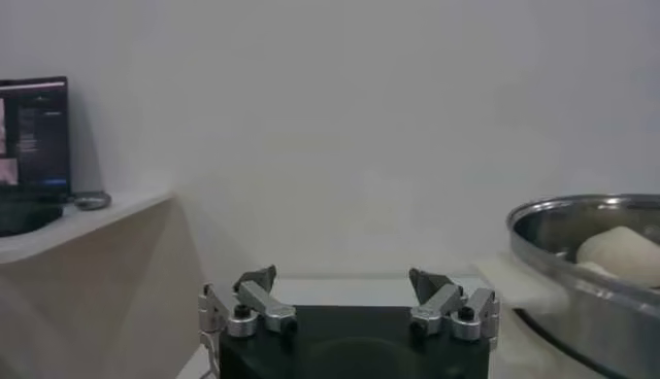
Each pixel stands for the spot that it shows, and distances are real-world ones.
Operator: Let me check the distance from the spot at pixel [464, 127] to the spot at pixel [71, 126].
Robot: Around 854 millimetres.
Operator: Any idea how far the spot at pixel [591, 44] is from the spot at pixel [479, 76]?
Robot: roughly 197 millimetres
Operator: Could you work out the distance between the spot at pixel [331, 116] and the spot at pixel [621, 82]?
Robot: They're about 531 millimetres apart.
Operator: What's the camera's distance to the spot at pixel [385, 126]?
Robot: Estimated at 671 millimetres.
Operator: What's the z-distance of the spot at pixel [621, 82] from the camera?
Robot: Its depth is about 606 millimetres.
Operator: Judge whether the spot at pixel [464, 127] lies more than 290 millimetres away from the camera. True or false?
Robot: true
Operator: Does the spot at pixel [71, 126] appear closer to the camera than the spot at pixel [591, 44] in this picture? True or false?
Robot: false
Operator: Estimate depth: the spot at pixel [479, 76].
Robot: Looks like 633 millimetres.
